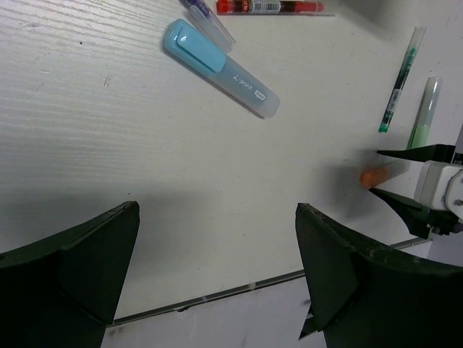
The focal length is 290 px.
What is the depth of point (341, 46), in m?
0.30
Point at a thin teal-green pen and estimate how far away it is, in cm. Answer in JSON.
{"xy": [417, 38], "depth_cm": 37.0}
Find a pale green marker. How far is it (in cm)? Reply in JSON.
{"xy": [420, 133], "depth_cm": 43.6}
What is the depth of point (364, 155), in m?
0.39
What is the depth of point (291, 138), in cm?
30.5
